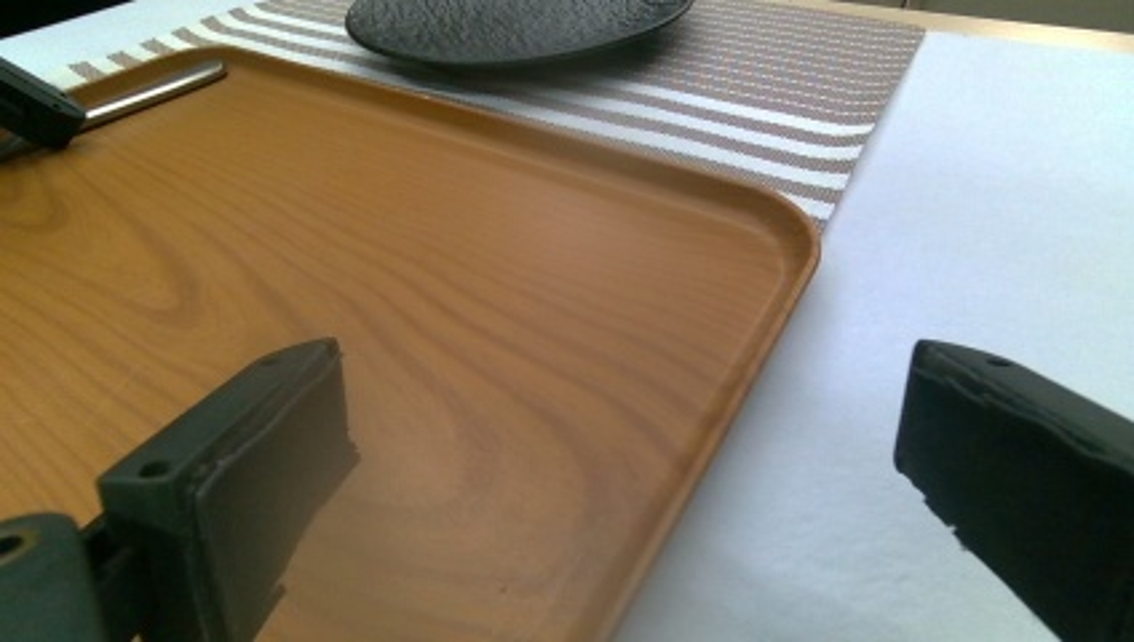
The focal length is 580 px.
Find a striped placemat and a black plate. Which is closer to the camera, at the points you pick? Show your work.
Striped placemat: pixel (750, 94), depth: about 28.4 cm
Black plate: pixel (434, 33), depth: about 34.4 cm
Depths: 28.4 < 34.4
Closer to the camera: striped placemat
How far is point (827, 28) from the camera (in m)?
0.339
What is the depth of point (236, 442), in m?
0.063
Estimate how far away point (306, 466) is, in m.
0.075
